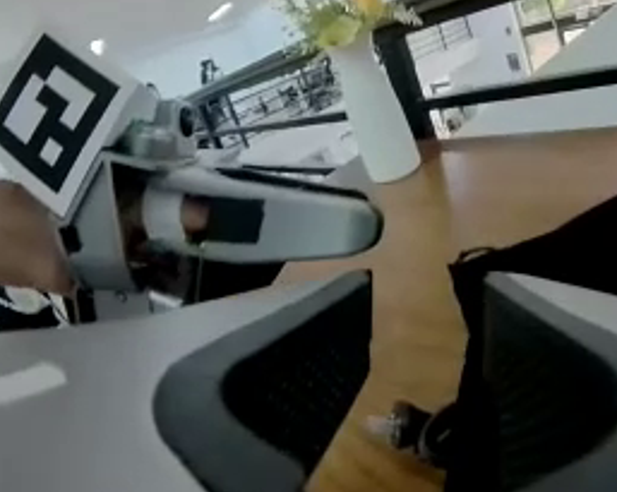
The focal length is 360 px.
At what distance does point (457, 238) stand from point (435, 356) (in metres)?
0.151

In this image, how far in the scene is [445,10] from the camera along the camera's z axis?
51.6 cm

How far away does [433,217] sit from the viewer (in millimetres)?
446

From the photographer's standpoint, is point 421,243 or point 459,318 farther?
point 421,243

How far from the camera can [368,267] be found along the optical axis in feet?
1.419

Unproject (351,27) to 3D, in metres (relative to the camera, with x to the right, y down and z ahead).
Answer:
(0.048, -0.309, 0.462)

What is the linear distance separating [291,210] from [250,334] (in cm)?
10.0

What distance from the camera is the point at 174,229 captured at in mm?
169

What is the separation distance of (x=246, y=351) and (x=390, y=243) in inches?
15.23

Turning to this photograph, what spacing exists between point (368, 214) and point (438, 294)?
0.635 ft

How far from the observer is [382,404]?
11.00 inches

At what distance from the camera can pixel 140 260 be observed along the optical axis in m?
0.176

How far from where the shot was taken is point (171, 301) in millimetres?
194

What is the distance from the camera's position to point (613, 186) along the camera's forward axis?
11.68 inches

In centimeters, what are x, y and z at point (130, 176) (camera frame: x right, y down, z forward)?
(-7.7, -2.5, 16.0)

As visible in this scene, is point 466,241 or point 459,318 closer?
point 459,318

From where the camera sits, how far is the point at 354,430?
0.274m

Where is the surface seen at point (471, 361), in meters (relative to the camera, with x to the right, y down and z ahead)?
(0.111, 0.090, 0.260)

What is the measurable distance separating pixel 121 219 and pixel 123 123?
3.9 centimetres

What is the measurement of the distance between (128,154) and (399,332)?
25.8 cm
